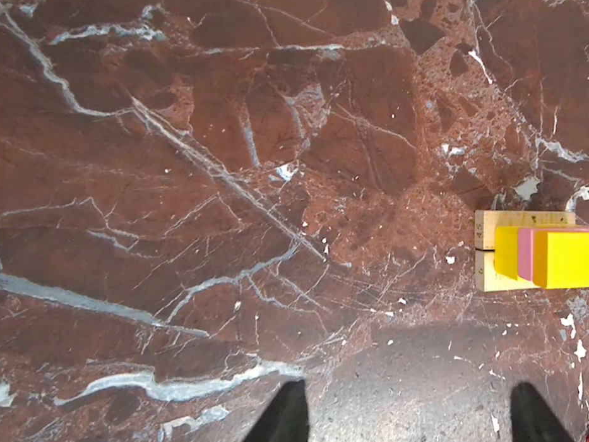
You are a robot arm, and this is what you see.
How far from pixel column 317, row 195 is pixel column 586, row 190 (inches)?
Close to 8.2 inches.
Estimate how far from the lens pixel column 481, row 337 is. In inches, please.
Depth: 11.3 inches.
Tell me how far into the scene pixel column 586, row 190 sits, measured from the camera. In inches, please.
Somewhere near 11.2 inches.
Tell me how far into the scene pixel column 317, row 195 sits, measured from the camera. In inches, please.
Pixel column 317, row 195 sits about 11.0 inches away.
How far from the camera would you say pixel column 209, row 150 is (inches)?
Approximately 10.8 inches.
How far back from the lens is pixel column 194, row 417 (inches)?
11.2 inches.
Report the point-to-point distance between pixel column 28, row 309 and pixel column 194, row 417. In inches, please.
I get 4.0 inches.
